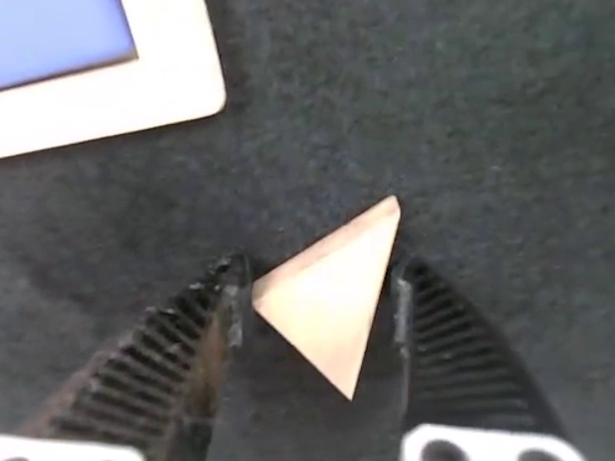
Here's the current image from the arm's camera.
Relative to the camera, the pale triangle at (331, 302) sits at a depth of 12.4 centimeters.
The image puts the spot at (216, 19) at a depth of 9.4 centimeters.
From the viewpoint of this photo, the spot at (583, 217) is 11.9 centimeters away.
The camera is separated from the spot at (134, 31) by 9.4 centimeters.
The spot at (261, 27) has a depth from the camera of 9.5 centimeters.
The Euclidean distance from the pale triangle at (331, 302) to the spot at (205, 222) measures 3.3 centimeters.
The nearer to the camera, of the spot at (464, 417) and the spot at (205, 222), is the spot at (464, 417).
The estimated distance from the spot at (512, 52) to the spot at (216, 19) is 5.2 centimeters.
